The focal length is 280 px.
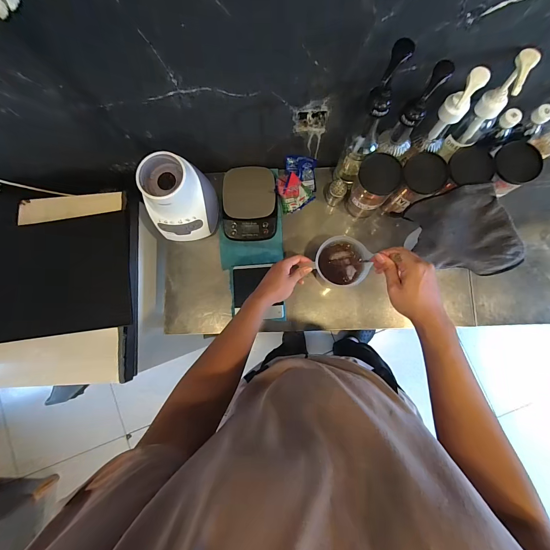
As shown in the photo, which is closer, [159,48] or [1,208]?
[159,48]

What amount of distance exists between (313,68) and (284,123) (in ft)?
0.490

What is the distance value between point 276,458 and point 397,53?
0.523 metres

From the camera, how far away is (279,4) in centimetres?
37.3

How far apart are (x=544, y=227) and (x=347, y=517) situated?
0.901 m

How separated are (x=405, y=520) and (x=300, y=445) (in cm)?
9.0

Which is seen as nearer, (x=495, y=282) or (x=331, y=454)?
(x=331, y=454)

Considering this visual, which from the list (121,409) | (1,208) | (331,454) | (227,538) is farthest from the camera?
(121,409)

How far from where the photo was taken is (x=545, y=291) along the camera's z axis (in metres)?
0.726

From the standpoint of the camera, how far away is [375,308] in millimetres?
744

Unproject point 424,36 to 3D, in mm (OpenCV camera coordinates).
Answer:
(224, -358, 420)

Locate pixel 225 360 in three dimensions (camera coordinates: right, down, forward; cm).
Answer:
(-8.3, 14.2, 46.6)

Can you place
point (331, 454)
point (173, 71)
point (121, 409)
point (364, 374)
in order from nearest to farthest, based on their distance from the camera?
point (331, 454) < point (364, 374) < point (173, 71) < point (121, 409)

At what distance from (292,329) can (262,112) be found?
518 millimetres

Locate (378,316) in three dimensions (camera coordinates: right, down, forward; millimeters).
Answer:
(274, 109, 744)

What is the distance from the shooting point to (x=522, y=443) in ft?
4.892

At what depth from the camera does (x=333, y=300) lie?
0.749m

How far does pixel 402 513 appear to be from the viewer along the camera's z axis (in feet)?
0.680

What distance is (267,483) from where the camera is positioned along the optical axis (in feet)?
0.701

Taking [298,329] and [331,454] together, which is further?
[298,329]

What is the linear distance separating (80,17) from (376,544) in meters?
0.653

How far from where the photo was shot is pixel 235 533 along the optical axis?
18.1 centimetres

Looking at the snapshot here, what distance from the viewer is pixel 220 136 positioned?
655 millimetres
